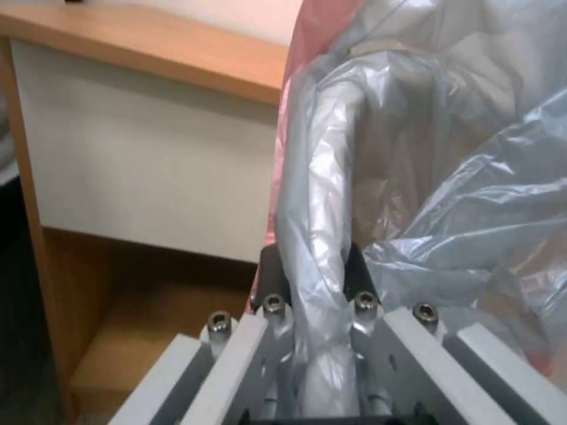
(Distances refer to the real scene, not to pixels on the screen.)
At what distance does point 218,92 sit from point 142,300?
1.311ft

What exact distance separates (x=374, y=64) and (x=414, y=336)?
0.345ft

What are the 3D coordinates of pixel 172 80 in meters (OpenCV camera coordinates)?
(-0.105, -0.096, 0.269)

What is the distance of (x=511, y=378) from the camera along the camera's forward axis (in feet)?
0.23

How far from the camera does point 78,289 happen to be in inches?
16.30

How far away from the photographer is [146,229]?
0.33 m

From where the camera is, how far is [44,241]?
330 mm

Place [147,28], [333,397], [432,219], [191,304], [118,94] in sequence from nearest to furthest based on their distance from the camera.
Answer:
[333,397], [432,219], [118,94], [147,28], [191,304]

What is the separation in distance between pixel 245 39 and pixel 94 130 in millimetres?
283

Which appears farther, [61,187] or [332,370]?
[61,187]

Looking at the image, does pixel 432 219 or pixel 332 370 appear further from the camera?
pixel 432 219

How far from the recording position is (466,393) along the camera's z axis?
6.6 centimetres

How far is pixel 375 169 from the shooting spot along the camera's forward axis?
0.557ft

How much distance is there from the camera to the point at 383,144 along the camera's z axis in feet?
0.53

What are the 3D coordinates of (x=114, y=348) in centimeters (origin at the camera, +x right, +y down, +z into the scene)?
(-28.1, 16.5, 47.1)

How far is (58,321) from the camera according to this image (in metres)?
0.38

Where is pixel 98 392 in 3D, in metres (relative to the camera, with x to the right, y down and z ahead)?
(-0.281, 0.201, 0.431)

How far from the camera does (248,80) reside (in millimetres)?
270

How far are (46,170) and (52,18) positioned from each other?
11.2 cm

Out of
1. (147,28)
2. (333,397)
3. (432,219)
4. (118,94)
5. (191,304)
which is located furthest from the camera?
(191,304)

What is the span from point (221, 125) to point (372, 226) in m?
0.18

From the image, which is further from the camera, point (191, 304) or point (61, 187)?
point (191, 304)

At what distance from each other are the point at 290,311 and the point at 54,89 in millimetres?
294
